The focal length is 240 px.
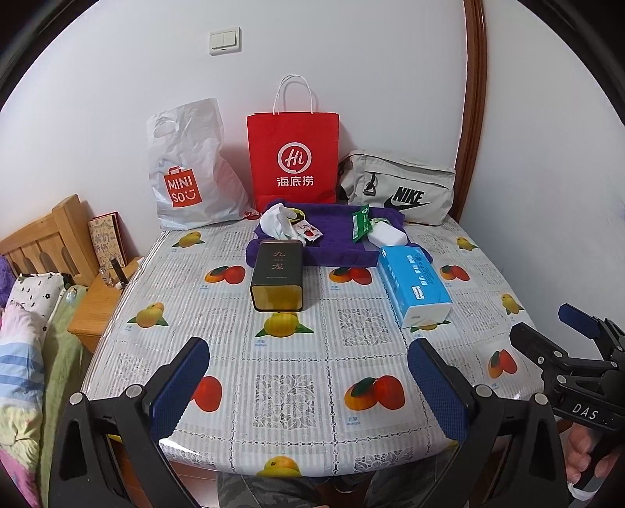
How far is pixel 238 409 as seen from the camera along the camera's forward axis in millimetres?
262

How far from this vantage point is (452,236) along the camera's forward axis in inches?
23.85

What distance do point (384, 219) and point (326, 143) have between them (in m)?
0.247

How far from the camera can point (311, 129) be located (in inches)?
20.32

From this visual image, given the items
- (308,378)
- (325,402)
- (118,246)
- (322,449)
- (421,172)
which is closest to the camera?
(322,449)

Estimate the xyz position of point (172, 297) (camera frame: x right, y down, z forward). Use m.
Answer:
(-0.260, 0.050, 0.405)

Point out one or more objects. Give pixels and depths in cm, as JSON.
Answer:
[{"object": "white plastic bag", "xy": [187, 172], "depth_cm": 46.0}, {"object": "crumpled white cloth", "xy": [275, 221], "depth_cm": 49.4}, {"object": "table", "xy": [293, 360], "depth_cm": 32.3}, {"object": "white block", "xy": [387, 237], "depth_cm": 49.0}, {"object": "dark tin", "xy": [277, 275], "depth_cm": 36.6}, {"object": "purple towel", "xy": [331, 238], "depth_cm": 55.5}]

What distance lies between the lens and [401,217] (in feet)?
1.952

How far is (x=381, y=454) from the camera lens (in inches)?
8.62

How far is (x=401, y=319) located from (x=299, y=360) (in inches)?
6.87

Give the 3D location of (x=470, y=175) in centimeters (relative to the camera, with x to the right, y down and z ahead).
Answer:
(59.8, -35.4, 68.5)

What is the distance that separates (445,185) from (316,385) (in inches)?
25.40

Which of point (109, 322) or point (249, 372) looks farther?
point (109, 322)

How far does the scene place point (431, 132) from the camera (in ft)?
2.102

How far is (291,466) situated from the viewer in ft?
0.689

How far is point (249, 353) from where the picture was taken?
0.327 metres

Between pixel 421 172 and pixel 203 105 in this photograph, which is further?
pixel 421 172

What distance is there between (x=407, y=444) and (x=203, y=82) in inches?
35.38
